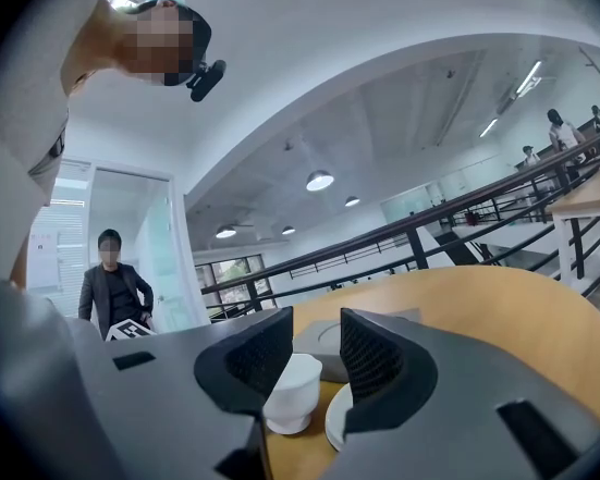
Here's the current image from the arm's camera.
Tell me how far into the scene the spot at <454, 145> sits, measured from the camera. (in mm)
3762 millimetres.

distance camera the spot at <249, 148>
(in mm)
1439 millimetres.

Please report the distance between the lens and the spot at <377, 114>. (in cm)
Maybe 291.0 centimetres.

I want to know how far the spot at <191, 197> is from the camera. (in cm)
Roughly 189.6 centimetres from the viewpoint.

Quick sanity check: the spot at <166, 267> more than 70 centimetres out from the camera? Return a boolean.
True

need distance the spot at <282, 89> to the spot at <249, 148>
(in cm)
Estimated: 61.4 centimetres.

